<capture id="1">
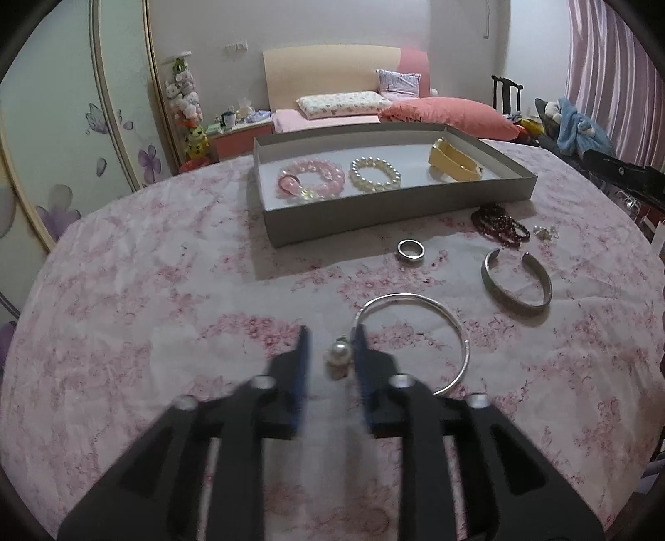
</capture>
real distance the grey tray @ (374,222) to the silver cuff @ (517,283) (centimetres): 13
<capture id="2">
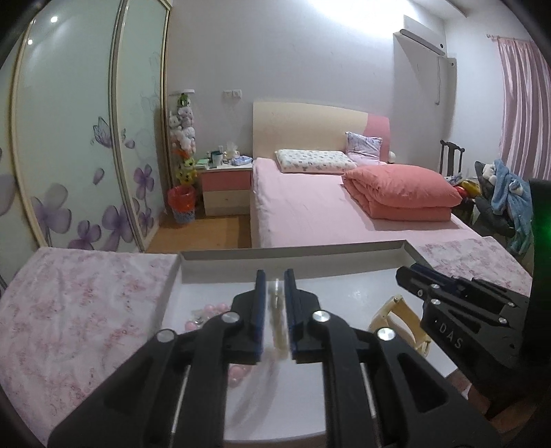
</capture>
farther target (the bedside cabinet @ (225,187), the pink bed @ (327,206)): bedside cabinet
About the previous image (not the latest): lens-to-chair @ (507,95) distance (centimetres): 164
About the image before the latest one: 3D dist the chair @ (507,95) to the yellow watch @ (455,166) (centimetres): 270
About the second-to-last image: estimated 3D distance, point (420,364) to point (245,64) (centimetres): 225
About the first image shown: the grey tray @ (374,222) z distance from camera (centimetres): 21
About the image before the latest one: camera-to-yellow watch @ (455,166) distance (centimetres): 25
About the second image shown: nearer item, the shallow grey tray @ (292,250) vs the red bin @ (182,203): shallow grey tray
